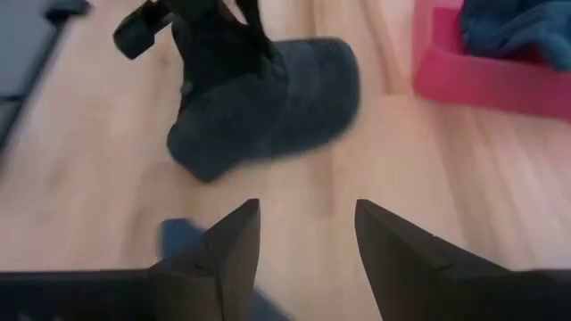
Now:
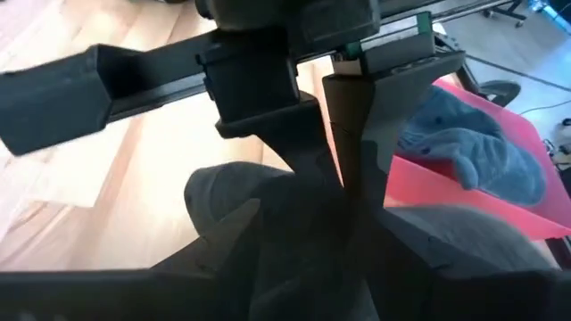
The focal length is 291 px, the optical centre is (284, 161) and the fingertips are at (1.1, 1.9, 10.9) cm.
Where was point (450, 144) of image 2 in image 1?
[534, 25]
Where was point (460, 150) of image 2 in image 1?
[548, 27]
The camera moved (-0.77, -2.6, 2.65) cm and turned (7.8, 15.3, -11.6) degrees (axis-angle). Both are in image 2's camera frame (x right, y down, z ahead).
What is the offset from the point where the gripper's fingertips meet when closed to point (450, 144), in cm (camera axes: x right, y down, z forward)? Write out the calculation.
Match in image 1: (534, 25)
Lens distortion: small
Corrected for the turn = (534, 25) rotated by (-7.8, -15.3, 11.6) degrees = (429, 123)
Shift in x = 429 − 450 = -21 px
Pixels from centre = 429 − 284 = 145 px
Depth = (focal length × move right − pixels from centre × move ahead) ÷ shift = (291 × (-0.77) − 145 × 2.65) ÷ (-21) = (-224.07 − 384.25) ÷ (-21) = -608.32 ÷ (-21) = 29.0 cm
Right of the camera ≈ 16.7 cm
Down from the camera ≈ -1.7 cm
From the fingertips = (right, down, depth) − fingertips = (16.7, -1.7, 29.0) − (1.1, 1.9, 10.9) = (15.6, -3.6, 18.1) cm
Between the fingers? no
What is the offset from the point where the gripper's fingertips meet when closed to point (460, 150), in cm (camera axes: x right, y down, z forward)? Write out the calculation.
Match in image 1: (548, 27)
Lens distortion: small
Corrected for the turn = (548, 27) rotated by (-7.8, -15.3, 11.6) degrees = (438, 127)
Shift in y = 127 − 150 = -23 px
Pixels from centre = 127 − 161 = -34 px
Depth = (focal length × move down − pixels from centre × move ahead) ÷ shift = (291 × (-2.6) − (-34) × 2.65) ÷ (-23) = (-756.6 − (-90.1)) ÷ (-23) = -666.5 ÷ (-23) = 29.0 cm
Right of the camera ≈ 17.8 cm
Down from the camera ≈ -1.2 cm
From the fingertips = (right, down, depth) − fingertips = (17.8, -1.2, 29.0) − (1.1, 1.9, 10.9) = (16.7, -3.1, 18.1) cm
Between the fingers? no
